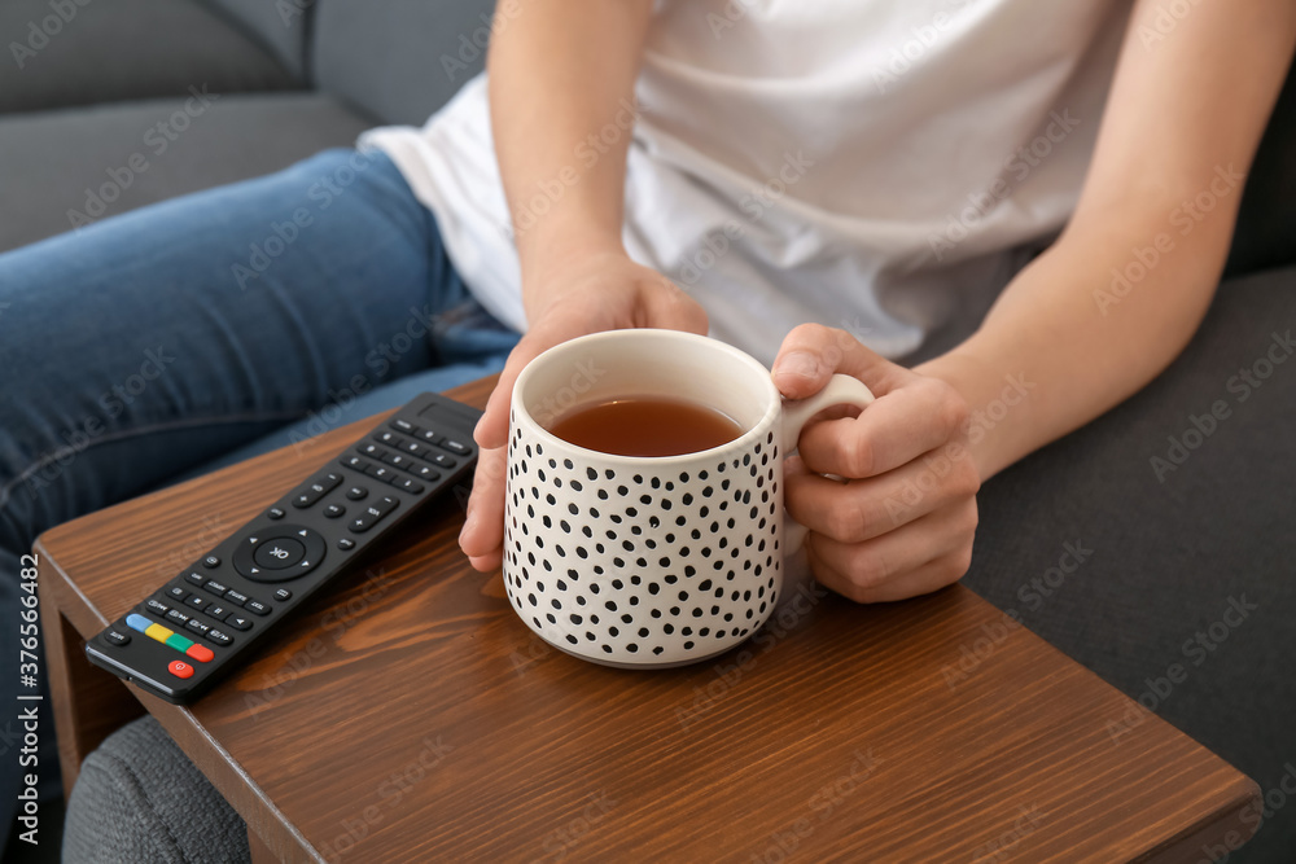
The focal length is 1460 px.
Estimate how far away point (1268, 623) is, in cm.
62.1
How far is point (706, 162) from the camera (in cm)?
75.1
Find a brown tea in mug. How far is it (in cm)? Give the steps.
Position in the image: (646, 426)
Edge pixels: (550, 426), (741, 428)
Size in the image = √((741 − 550)² + (428 − 426)²) = 191 px
Actual size ≈ 6.5 cm
Distance = focal length × actual size / size in the image = 1460 × 6.5 / 191 = 49.7 cm
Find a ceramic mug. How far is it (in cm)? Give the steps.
Position in the image: (651, 511)
Edge pixels: (591, 658), (713, 340)
Size in the image = √((713 − 591)² + (658 − 340)²) = 341 px
Actual size ≈ 10.9 cm
Distance = focal length × actual size / size in the image = 1460 × 10.9 / 341 = 46.7 cm
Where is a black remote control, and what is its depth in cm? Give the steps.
Position in the image: (288, 552)
Edge pixels: (125, 676), (474, 408)
Size in the image = √((474 − 125)² + (676 − 408)²) = 440 px
Actual size ≈ 15.8 cm
Distance = focal length × actual size / size in the image = 1460 × 15.8 / 440 = 52.4 cm
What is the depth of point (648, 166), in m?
0.760
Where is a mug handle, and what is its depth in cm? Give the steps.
Position in the image: (798, 421)
Edge pixels: (783, 552), (836, 375)
Size in the image = √((836 − 783)² + (552 − 375)²) = 185 px
Actual size ≈ 6.2 cm
Distance = focal length × actual size / size in the image = 1460 × 6.2 / 185 = 48.9 cm
